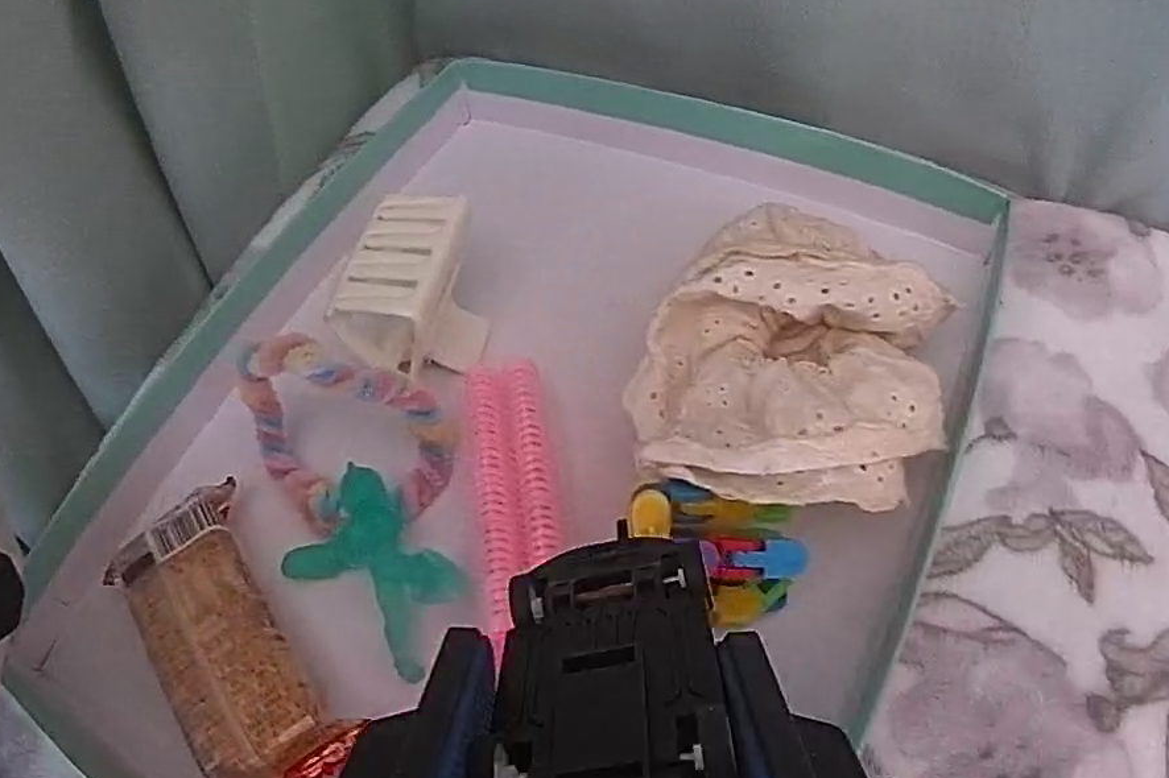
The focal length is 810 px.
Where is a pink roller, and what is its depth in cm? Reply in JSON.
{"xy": [507, 470], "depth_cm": 21.6}
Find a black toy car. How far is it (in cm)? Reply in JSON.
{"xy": [610, 696], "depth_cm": 10.2}
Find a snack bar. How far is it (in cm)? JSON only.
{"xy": [215, 642], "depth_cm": 19.5}
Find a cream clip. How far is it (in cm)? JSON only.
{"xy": [399, 276], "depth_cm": 22.5}
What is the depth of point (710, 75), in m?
0.306
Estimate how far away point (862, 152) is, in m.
0.266
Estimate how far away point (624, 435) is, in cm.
24.5
